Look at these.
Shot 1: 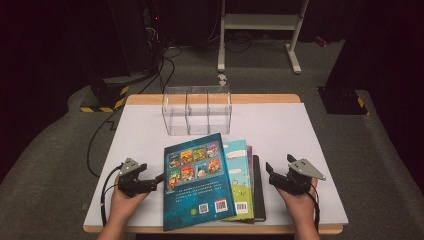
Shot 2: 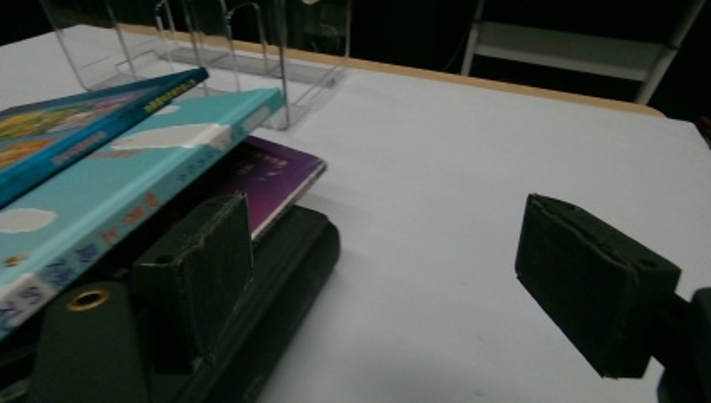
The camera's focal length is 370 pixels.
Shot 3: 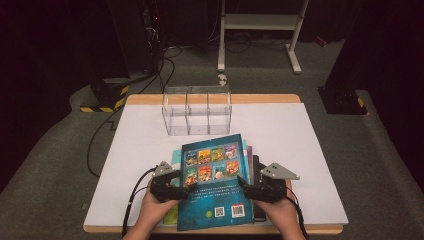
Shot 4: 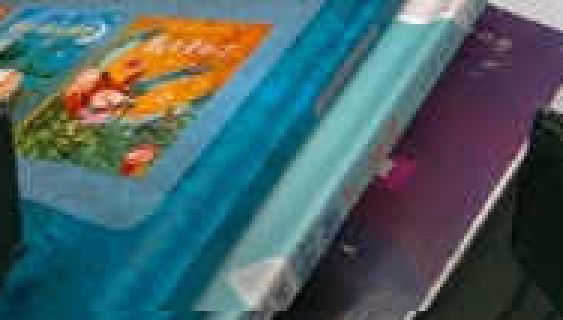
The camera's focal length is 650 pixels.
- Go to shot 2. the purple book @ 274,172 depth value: 19.4 centimetres
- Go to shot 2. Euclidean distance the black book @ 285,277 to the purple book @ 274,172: 6.4 centimetres
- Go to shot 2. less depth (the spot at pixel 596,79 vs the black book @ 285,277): The black book @ 285,277
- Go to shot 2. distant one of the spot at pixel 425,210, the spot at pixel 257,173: The spot at pixel 425,210
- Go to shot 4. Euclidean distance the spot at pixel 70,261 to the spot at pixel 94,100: 4.7 centimetres
